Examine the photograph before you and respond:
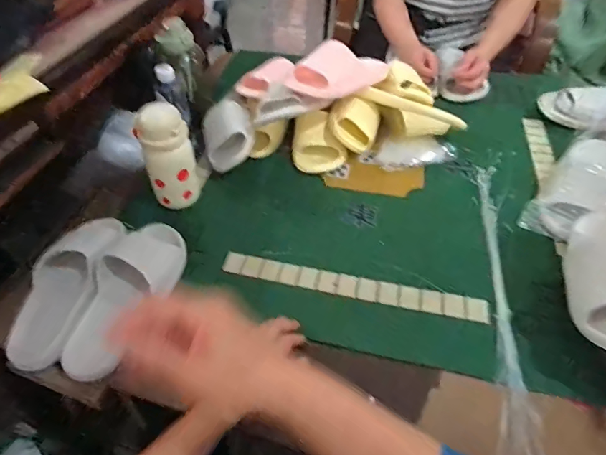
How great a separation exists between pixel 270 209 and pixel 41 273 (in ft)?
1.28

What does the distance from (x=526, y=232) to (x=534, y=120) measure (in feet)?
1.23

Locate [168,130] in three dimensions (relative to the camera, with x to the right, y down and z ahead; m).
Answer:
(-0.214, -0.153, 0.619)

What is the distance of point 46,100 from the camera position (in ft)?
1.93

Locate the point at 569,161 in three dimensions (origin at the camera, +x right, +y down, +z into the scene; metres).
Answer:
(0.483, -0.120, 0.780)

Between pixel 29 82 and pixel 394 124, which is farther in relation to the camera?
pixel 394 124

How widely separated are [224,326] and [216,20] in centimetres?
149.2

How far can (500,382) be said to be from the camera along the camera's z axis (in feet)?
1.71

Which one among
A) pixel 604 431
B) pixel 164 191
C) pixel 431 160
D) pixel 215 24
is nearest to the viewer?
pixel 604 431

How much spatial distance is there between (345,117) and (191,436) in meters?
0.61

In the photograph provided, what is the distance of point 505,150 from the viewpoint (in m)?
0.86

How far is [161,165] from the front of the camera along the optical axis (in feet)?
2.16

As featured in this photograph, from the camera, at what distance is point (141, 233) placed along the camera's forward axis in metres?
0.64

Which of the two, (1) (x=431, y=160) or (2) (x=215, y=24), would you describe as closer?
(1) (x=431, y=160)

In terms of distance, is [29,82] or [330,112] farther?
[330,112]

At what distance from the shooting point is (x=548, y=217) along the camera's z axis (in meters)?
0.70

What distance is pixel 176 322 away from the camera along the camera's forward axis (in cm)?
26.0

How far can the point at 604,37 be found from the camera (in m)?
1.89

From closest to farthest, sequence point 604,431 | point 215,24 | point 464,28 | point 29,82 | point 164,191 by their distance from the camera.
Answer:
point 604,431
point 29,82
point 164,191
point 464,28
point 215,24

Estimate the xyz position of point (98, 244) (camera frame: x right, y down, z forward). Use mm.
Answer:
(-318, 26, 595)

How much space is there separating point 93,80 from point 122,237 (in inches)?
11.71

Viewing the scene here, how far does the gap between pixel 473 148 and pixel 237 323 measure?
75.0 centimetres

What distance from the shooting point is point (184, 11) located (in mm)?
954
